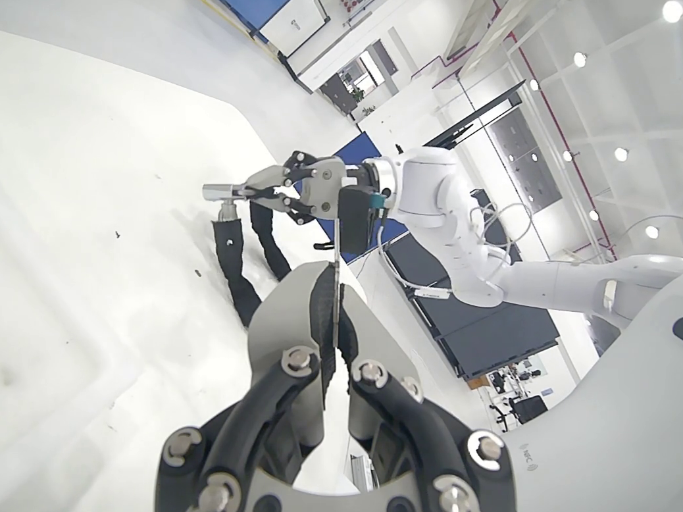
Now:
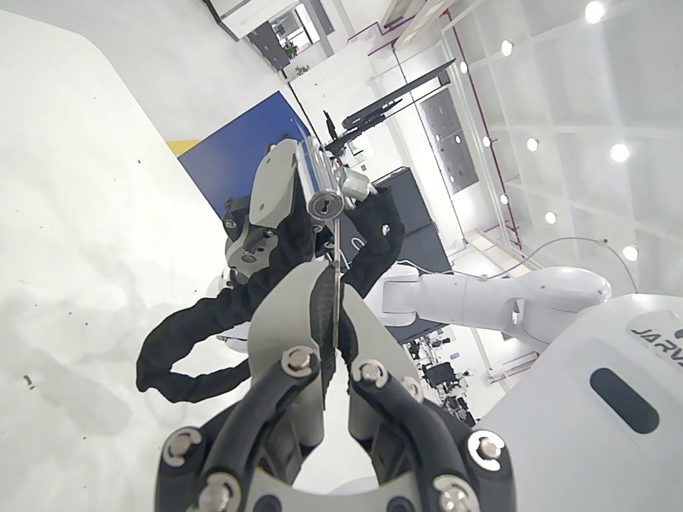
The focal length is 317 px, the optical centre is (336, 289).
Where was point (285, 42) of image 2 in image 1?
[352, 88]
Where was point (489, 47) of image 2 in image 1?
[561, 61]
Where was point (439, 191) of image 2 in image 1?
[518, 212]
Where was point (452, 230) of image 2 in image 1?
[535, 252]
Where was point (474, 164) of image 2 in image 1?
[555, 180]
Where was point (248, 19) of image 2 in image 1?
[320, 73]
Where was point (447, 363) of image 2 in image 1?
[537, 397]
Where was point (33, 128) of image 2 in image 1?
[217, 168]
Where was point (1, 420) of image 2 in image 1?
[231, 341]
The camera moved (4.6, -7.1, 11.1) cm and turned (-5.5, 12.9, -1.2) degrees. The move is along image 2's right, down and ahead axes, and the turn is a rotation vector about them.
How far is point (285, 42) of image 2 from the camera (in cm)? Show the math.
Same point in image 1: (352, 88)
Lens distortion: too large to triangulate
Depth ≈ 553.9 cm
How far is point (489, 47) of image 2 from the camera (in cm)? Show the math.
Same point in image 1: (561, 61)
Lens distortion: too large to triangulate
Depth ≈ 480.1 cm
